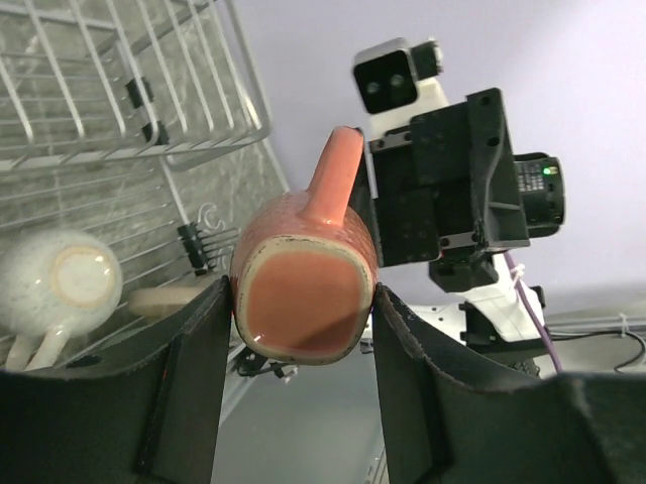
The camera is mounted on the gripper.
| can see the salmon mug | Y. |
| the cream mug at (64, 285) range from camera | 13 inches. |
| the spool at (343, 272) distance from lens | Not in the image. |
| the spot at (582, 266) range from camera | 30 inches. |
